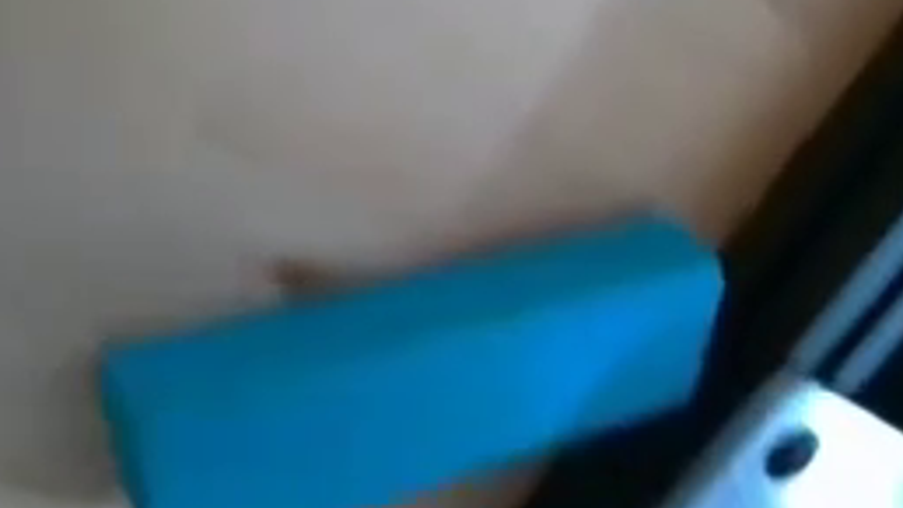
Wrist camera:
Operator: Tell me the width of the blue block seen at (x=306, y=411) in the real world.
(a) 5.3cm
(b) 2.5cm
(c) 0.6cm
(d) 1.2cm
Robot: b
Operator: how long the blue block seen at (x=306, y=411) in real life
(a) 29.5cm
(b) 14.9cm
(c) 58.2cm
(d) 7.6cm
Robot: d
